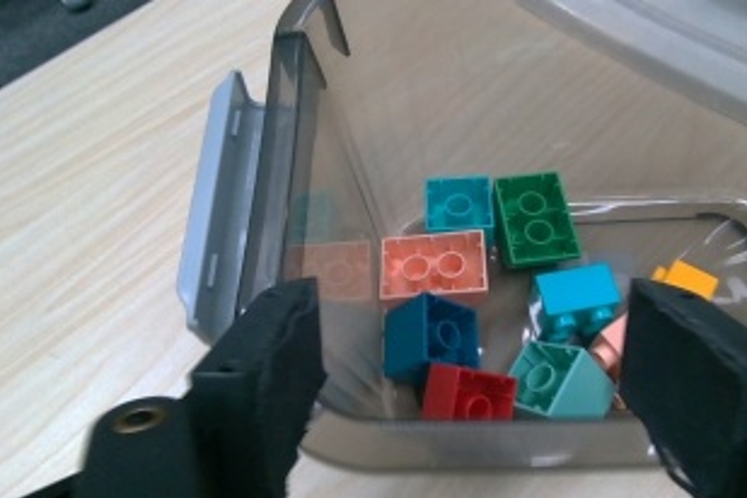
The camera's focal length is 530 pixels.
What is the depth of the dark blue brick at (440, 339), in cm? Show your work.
Physical size: about 4.2 cm
Edges: (385, 339), (477, 339)
Size in the image = 477 - 385 = 92 px
Depth = focal length * physical size / size in the image = 530 * 4.2 / 92 = 24.2 cm
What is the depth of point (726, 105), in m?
0.297
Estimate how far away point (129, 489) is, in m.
0.057
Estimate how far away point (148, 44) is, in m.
0.357
